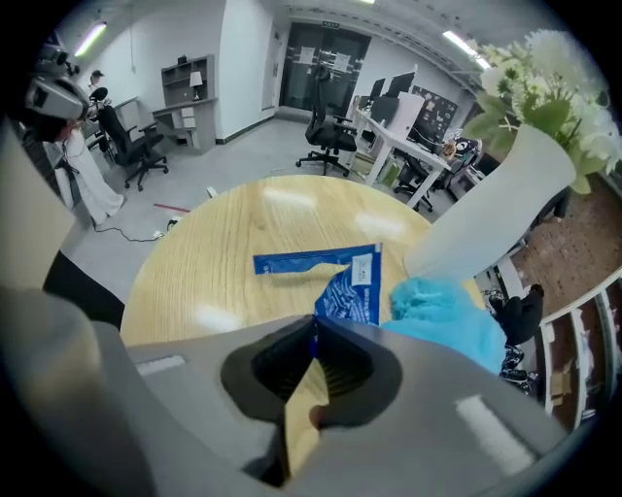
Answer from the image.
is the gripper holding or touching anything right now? There's a flat tan, wood-coloured piece between the jaws, with a bit of blue at the tips, but I can't tell exactly what it is.
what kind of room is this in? It looks like an office or lab space with desks, office chairs and computer monitors.
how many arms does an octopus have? Eight
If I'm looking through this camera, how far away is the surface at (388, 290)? approximately 18.1 cm
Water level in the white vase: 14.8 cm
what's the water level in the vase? 14.8 cm
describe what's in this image A fisheye view over a gripper shows a round wooden table with a blue packet, a crumpled light-blue item and a white vase of flowers, with an office behind.
